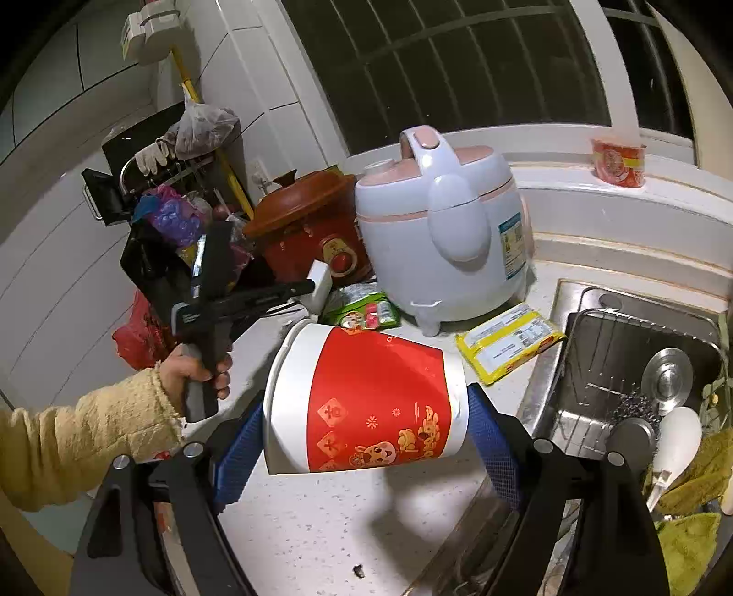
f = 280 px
What's the camera depth reading for pixel <489, 321>, in m? Return JSON. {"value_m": 0.316}
Find out if pixel <265, 358> is farther than 0.25 m from the camera
Return JSON. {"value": true}
Between the packet located at <508, 341> and the red-and-white cup located at <366, 399>, how far is it, in m? Return JSON. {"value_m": 0.243}
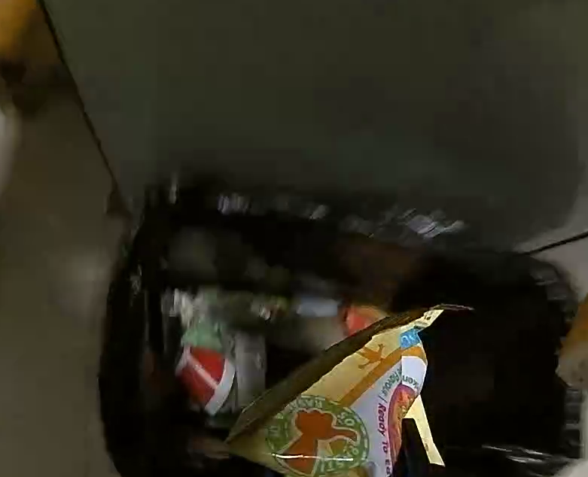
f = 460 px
What's the camera depth reading for the yellow snack wrapper located at <338, 438>, in m? Return JSON. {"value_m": 0.089}
Find out if the white counter located at <376, 24> is farther than 0.3 m from the camera
Return JSON. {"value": false}
Between the yellow snack wrapper located at <338, 438> and the white counter located at <376, 24>, how far is it, in m? Return JSON. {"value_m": 0.125}
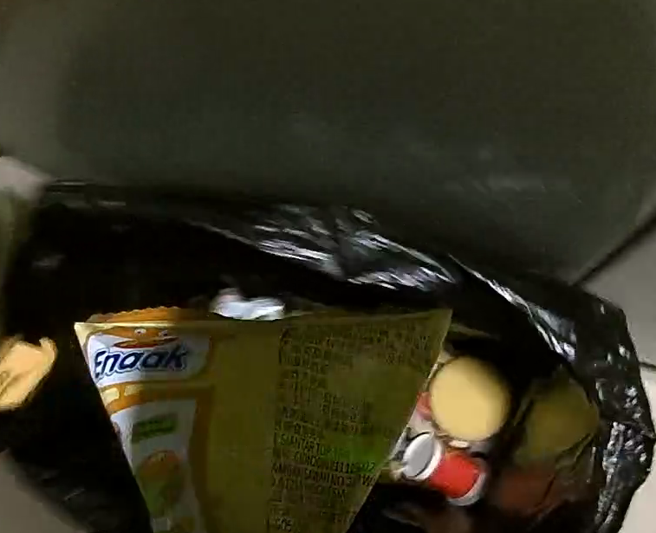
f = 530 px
What's the camera depth reading for the yellow Enaak snack bag located at <269, 474>, in m? Return JSON. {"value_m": 0.092}
Find out if pixel <540, 320> is farther than 0.19 m from the camera
Return JSON. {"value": true}
Between pixel <133, 360> and pixel <540, 320>, how far is it, in m? Return JSON. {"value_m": 0.222}
